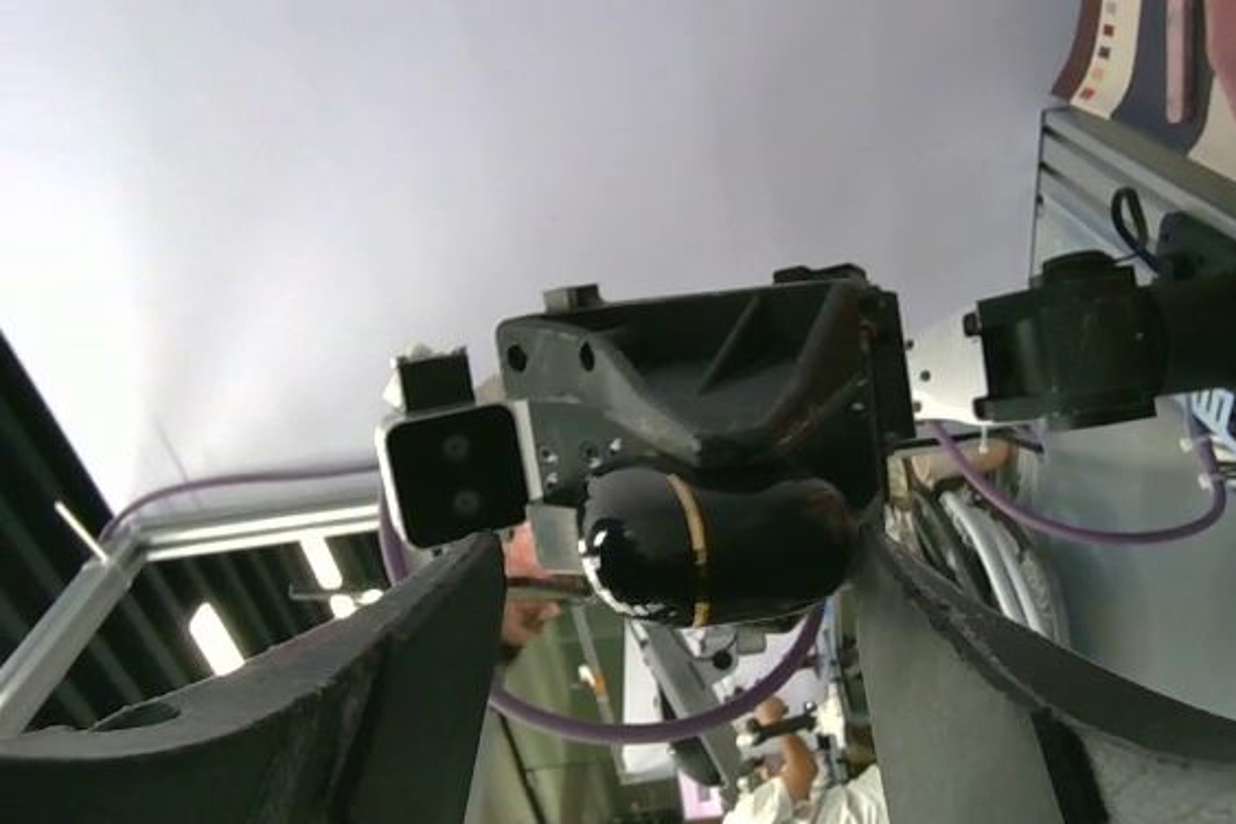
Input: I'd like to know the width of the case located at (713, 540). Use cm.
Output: 2.1 centimeters
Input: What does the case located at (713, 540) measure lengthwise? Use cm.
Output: 4.4 centimeters
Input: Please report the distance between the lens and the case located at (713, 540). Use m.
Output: 0.133 meters
